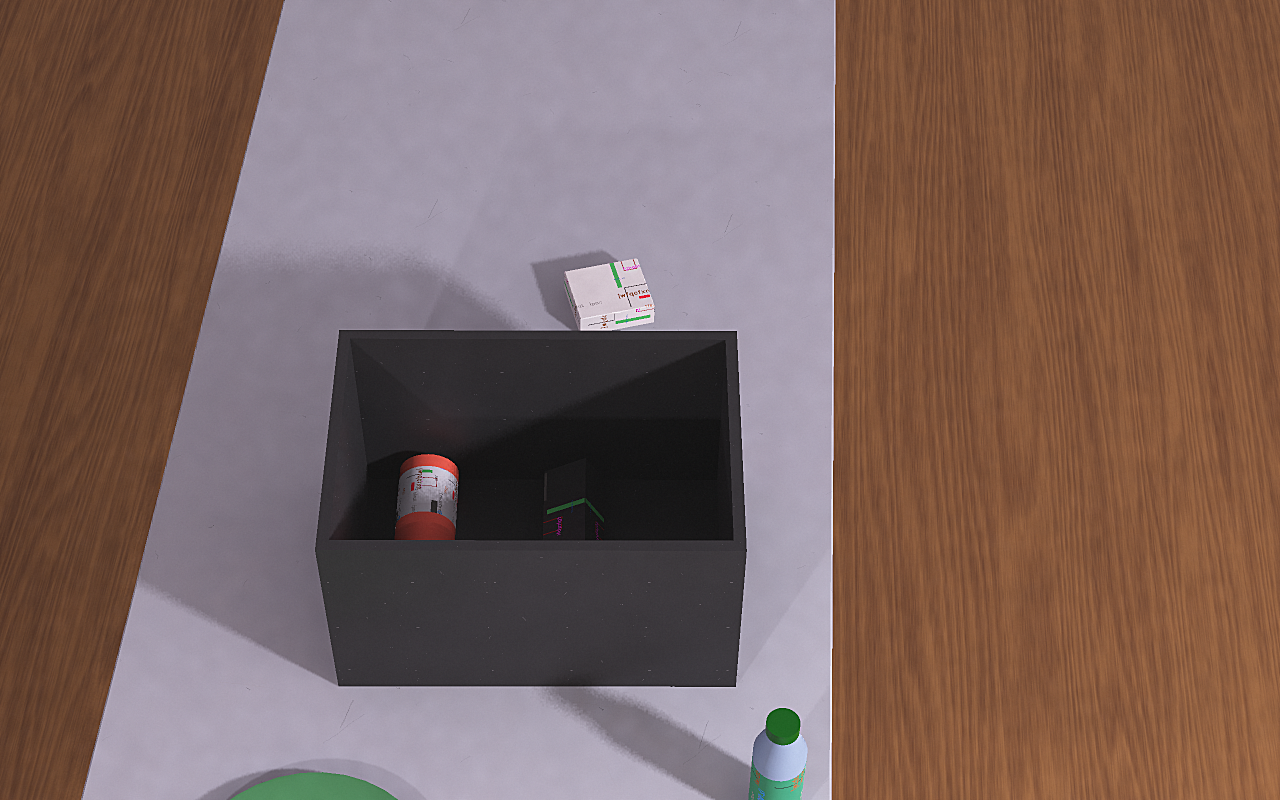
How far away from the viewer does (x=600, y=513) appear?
2.20 m

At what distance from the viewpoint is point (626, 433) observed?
221.1cm

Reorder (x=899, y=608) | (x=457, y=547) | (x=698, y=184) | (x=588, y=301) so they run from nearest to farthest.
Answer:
(x=457, y=547) < (x=588, y=301) < (x=698, y=184) < (x=899, y=608)

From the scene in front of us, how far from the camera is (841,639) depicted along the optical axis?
10.188 feet

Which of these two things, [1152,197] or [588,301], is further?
[1152,197]

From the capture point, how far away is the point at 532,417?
219.1 centimetres

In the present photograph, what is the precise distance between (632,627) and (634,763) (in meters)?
0.13

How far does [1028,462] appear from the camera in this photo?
10.873 feet

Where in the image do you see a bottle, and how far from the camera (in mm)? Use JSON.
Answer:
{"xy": [778, 758], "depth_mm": 1929}

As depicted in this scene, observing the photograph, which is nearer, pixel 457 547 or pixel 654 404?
pixel 457 547

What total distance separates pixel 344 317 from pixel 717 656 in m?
0.62

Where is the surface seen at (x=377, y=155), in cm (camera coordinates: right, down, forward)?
(-30.7, -28.6, 257.8)

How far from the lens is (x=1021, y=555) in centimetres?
320.3

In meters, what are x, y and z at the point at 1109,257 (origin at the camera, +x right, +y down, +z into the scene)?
(0.764, -0.232, 3.591)

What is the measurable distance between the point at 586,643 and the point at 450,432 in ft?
0.94

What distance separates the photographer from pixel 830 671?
212.5 cm

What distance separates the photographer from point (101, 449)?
3311 mm

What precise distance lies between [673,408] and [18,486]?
1.45 m
